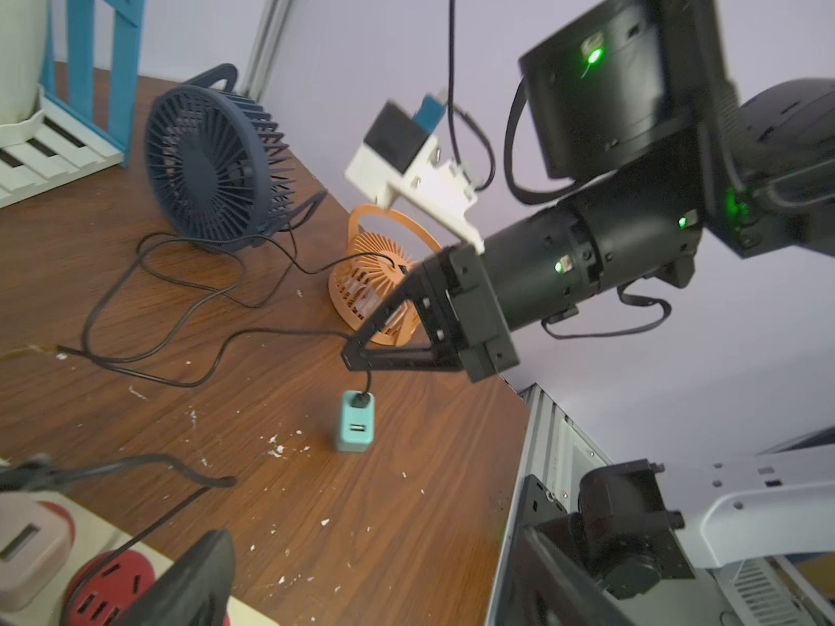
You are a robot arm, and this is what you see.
fingertips to the dark blue desk fan at (x=206, y=163), forward component along the gripper's axis only? -> Approx. 0.288 metres.
From the fingertips, how far forward (along the gripper axis) is the orange fan at (x=371, y=281)? -> 0.321 metres forward.
Is the gripper pointing at the orange fan at (x=371, y=281) tightly enough, meaning within 0.02 metres? (yes/no) -> no
